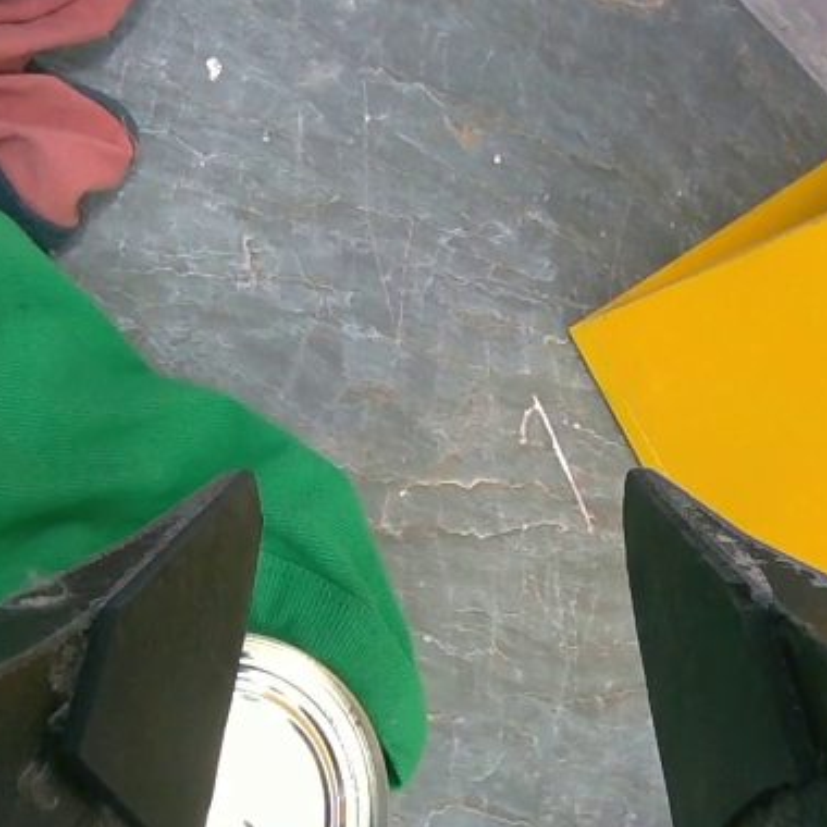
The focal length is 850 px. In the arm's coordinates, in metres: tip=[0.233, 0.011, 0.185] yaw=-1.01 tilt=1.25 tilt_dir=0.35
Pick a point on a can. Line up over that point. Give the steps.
Can: at (299, 808)
Where the gripper would land: (166, 569)
Error right in the image ~ 0.008 m
Error up in the image ~ -0.062 m
Image right, in the arm's axes = (cos(yaw), sin(yaw)) = (cos(-1.01), sin(-1.01)) = (0.532, -0.847)
Image up, in the arm's axes = (-sin(yaw), cos(yaw)) = (0.847, 0.532)
Move = error right * image right + error up * image up = 0.008 * (0.532, -0.847) + (-0.062) * (0.847, 0.532) = (-0.048, -0.040) m
Goal = tip + move = (0.233, 0.011) + (-0.048, -0.040) = (0.185, -0.029) m
Distance to move = sqrt((-0.048)**2 + (-0.040)**2) = 0.062 m
Lined up to begin with (within 0.02 m)? 0.062 >= 0.02, so no
